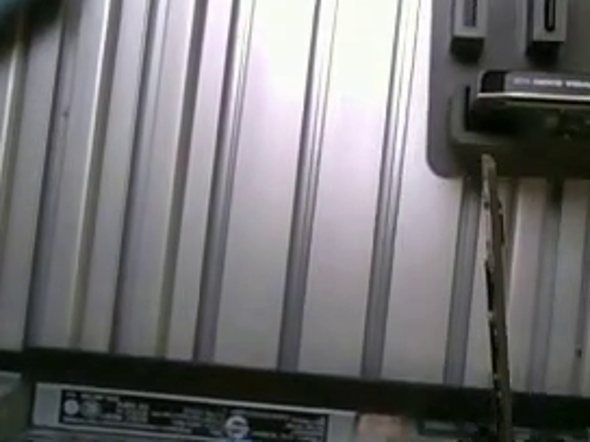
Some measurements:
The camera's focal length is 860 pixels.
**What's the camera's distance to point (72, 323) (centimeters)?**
Around 41.2 cm.

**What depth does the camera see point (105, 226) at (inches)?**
16.3 in, roughly.

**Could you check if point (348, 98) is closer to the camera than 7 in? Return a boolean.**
false

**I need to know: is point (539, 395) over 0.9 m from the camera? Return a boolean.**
false

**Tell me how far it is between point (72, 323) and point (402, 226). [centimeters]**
roughly 15.7 cm

